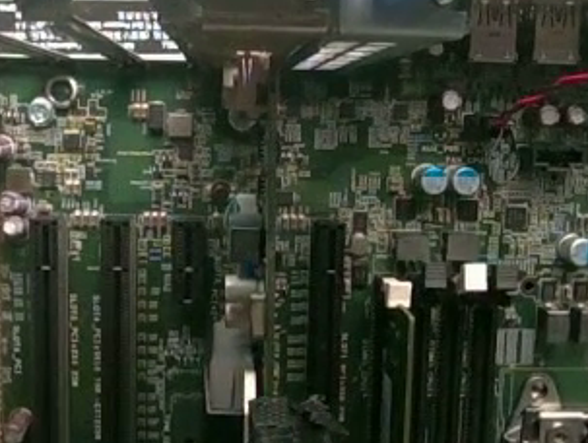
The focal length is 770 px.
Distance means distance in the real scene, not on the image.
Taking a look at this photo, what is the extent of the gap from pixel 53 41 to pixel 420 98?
4.17 inches

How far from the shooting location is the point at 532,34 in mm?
214

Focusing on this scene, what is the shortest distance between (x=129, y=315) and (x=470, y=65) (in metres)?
0.124

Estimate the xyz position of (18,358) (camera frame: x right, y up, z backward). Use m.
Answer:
(-0.082, -0.041, -0.226)

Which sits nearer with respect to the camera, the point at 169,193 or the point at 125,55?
the point at 125,55

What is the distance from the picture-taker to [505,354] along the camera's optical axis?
0.786ft

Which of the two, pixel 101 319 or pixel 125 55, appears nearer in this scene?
pixel 125 55

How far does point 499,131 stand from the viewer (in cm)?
22.7

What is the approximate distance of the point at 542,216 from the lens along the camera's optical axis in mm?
235

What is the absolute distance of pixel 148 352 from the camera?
0.756ft

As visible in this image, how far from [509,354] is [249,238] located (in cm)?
10.7

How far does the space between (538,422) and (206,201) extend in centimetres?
12.2

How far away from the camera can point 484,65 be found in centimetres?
22.3

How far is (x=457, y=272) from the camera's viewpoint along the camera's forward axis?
223 millimetres

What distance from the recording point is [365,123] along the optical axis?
0.227m

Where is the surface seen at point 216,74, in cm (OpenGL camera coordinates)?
(-2.3, 4.3, -22.1)

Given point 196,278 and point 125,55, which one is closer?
point 125,55

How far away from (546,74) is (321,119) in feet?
0.221

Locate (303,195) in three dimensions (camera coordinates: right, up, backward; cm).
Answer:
(0.3, 0.8, -22.8)

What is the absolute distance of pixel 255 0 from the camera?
112 mm

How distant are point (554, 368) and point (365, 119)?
0.097 metres
